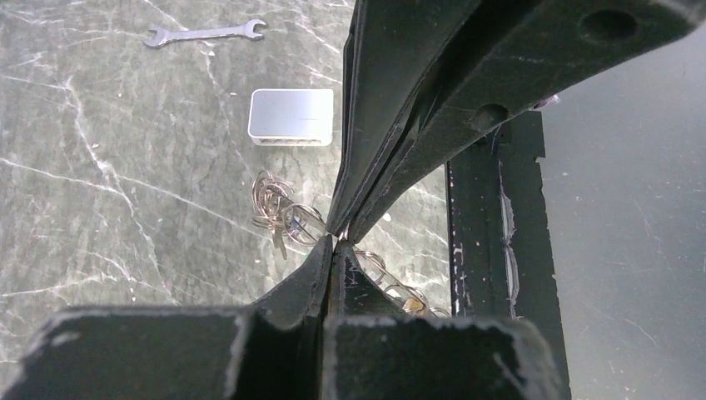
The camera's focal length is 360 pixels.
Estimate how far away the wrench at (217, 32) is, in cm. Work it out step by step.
Physical size ≈ 14.4 cm
Opposite edges: (154, 37), (254, 30)
Size in pixels = √((254 − 154)² + (37 − 30)²) = 100 px
Depth = focal length × physical size ÷ size in pixels = 360 × 14.4 ÷ 100 = 51.8 cm
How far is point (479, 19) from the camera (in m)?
0.068
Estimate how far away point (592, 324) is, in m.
0.397
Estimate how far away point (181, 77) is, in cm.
48.9
